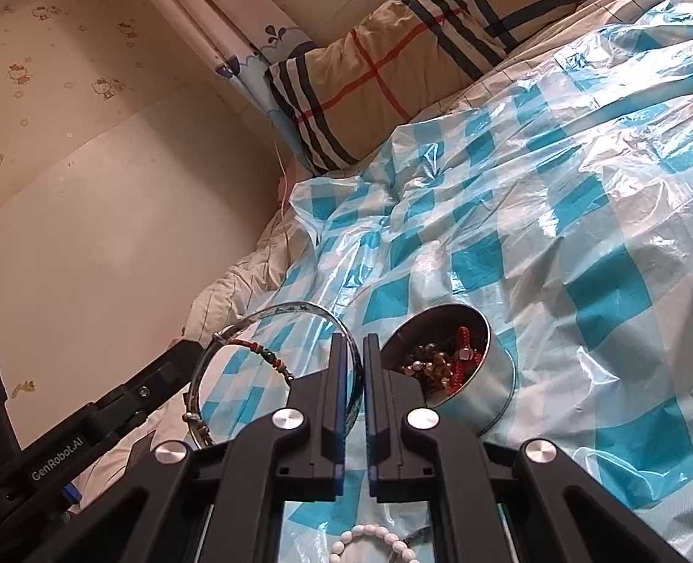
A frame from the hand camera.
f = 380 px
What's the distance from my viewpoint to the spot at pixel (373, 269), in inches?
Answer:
21in
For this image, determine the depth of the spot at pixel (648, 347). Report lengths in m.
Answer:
0.15m
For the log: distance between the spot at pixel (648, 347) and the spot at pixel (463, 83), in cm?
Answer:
82cm
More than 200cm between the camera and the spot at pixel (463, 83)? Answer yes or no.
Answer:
No
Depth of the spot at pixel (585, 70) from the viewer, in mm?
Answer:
441mm
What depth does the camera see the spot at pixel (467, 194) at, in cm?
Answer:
44cm
